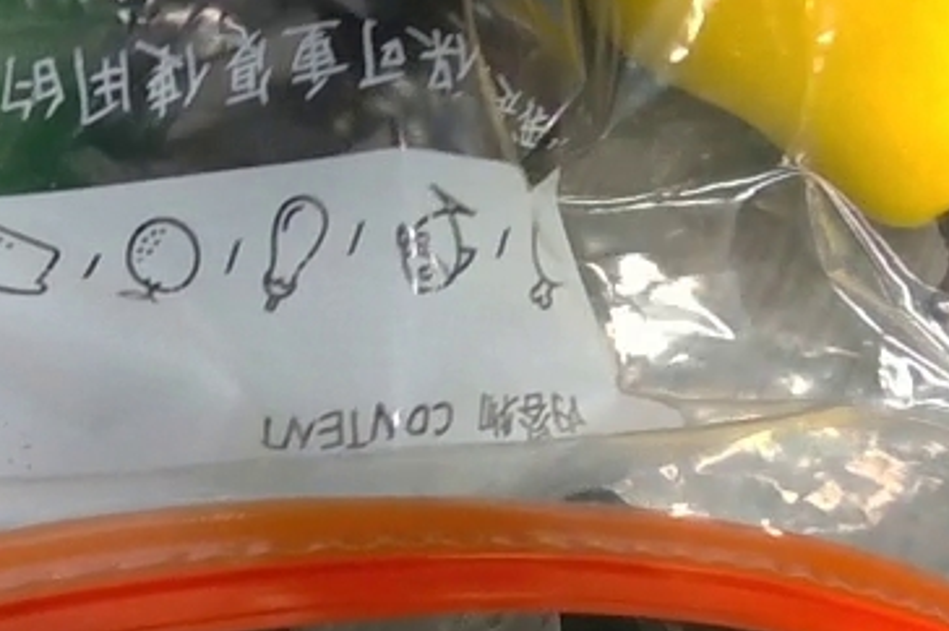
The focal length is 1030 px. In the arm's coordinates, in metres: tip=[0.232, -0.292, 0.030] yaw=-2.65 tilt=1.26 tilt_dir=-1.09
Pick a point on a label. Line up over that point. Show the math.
Label: pixel (389, 301)
Where the gripper would land: (423, 488)
Error right in the image ~ -0.005 m
Error up in the image ~ 0.010 m
Image right, in the arm's axes = (cos(yaw), sin(yaw)) = (cos(-2.65), sin(-2.65)) = (-0.882, -0.472)
Image up, in the arm's axes = (-sin(yaw), cos(yaw)) = (0.472, -0.882)
Move = error right * image right + error up * image up = -0.005 * (-0.882, -0.472) + 0.010 * (0.472, -0.882) = (0.009, -0.006) m
Target = tip + move = (0.232, -0.292) + (0.009, -0.006) = (0.241, -0.298) m
Distance to move = sqrt(0.009**2 + (-0.006)**2) = 0.011 m
Lined up before moving (within 0.02 m)? 0.011 < 0.02, so yes
